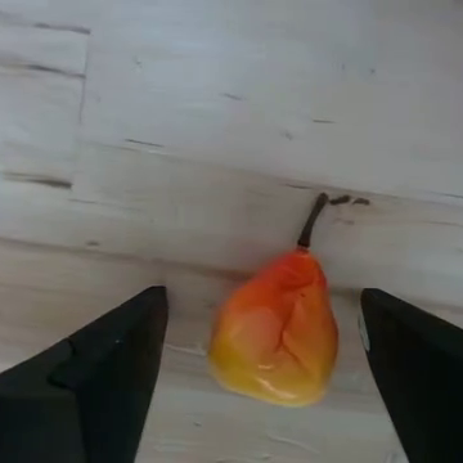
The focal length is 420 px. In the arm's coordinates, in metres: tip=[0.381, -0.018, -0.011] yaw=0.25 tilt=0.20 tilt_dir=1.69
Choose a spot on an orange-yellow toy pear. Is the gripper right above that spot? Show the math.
Orange-yellow toy pear: pixel (273, 346)
Where the gripper would land: (264, 303)
Offset right in the image ≈ 0.000 m
Offset up in the image ≈ -0.003 m
Image right, in the arm's axes = (cos(yaw), sin(yaw)) = (cos(0.25), sin(0.25)) = (0.969, 0.247)
Image up, in the arm's axes = (-sin(yaw), cos(yaw)) = (-0.247, 0.969)
Move = offset right × image right + offset up × image up = 0.000 × (0.969, 0.247) + (-0.003) × (-0.247, 0.969) = (0.001, -0.003) m
Goal = tip + move = (0.381, -0.018) + (0.001, -0.003) = (0.382, -0.021) m
Distance to move = √(0.001² + (-0.003)²) = 0.003 m
Lined up (within 0.02 m)? 0.003 < 0.02, so yes
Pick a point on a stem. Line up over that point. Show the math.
Stem: pixel (322, 199)
Where the gripper would land: (264, 303)
Offset right in the image ≈ 0.015 m
Offset up in the image ≈ 0.027 m
Image right, in the arm's axes = (cos(yaw), sin(yaw)) = (cos(0.25), sin(0.25)) = (0.969, 0.247)
Image up, in the arm's axes = (-sin(yaw), cos(yaw)) = (-0.247, 0.969)
Move = offset right × image right + offset up × image up = 0.015 × (0.969, 0.247) + 0.027 × (-0.247, 0.969) = (0.008, 0.030) m
Goal = tip + move = (0.381, -0.018) + (0.008, 0.030) = (0.389, 0.012) m
Distance to move = √(0.008² + 0.030²) = 0.031 m
Lined up already (within 0.02 m)? 0.031 ≥ 0.02, so no
